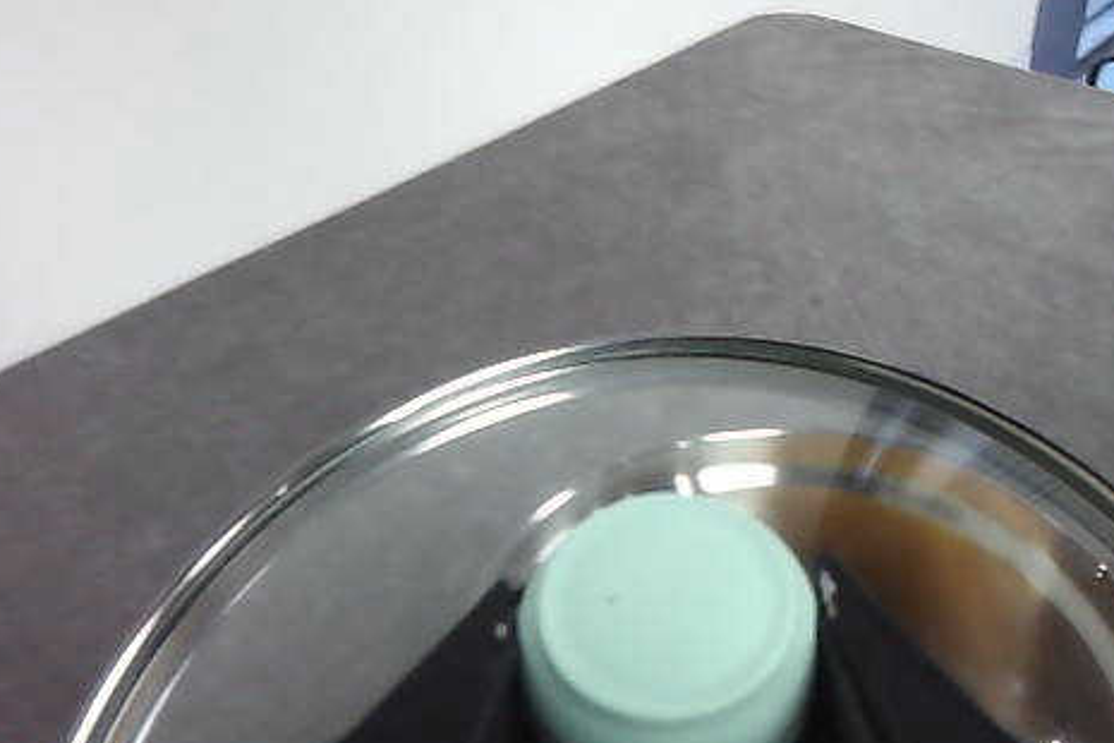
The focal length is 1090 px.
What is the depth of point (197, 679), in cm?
16.2
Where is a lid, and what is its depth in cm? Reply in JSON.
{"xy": [1043, 590], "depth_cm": 16.7}
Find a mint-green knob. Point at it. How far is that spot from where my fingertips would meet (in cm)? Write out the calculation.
Where the fingertips would meet: pixel (668, 559), depth ≈ 13.3 cm
Mint-green knob: pixel (669, 614), depth ≈ 10.0 cm
Forward = object depth − fingertip depth = 10.0 − 13.3 = -3.3 cm
Right of the fingertips ≈ 0.0 cm
Down from the fingertips ≈ -0.2 cm
Distance = √(forward² + right² + down²) = √((-3.3)² + 0.0² + (-0.2)²) = 3.3 cm
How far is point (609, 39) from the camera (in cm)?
82.4
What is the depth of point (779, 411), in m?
0.188
